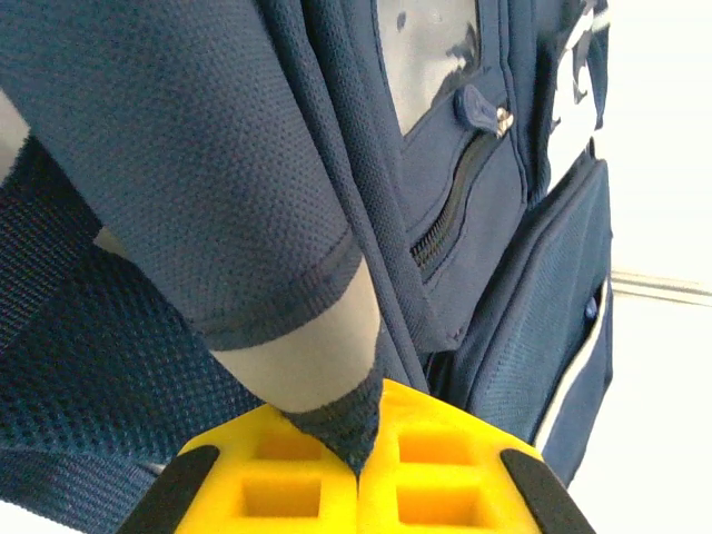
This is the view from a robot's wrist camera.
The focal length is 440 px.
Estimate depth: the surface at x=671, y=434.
24.9 in
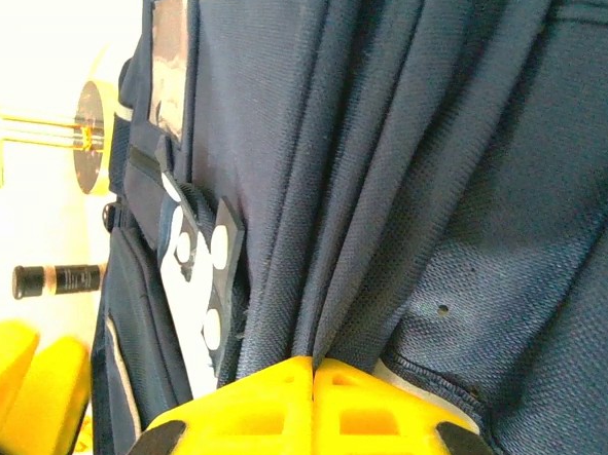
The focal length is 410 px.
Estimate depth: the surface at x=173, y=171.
8.3 in
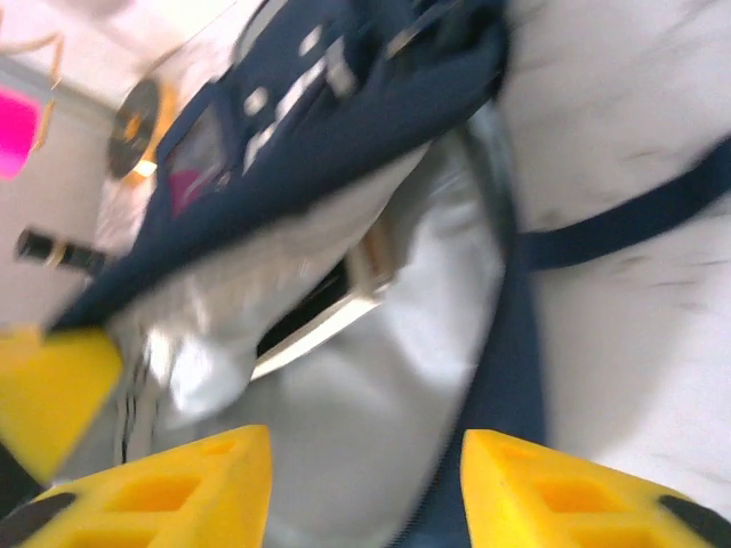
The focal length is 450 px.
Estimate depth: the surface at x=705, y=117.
8.4 in
